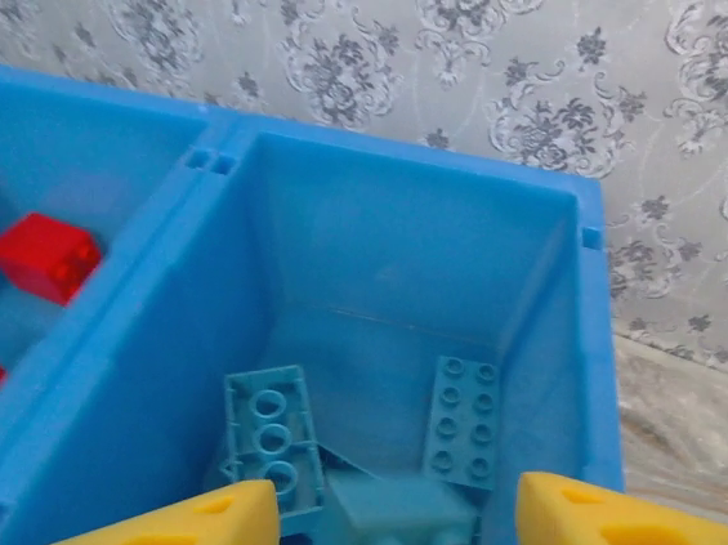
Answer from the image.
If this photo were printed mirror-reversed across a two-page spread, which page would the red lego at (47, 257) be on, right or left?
right
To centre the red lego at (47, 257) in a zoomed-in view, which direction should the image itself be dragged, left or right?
right
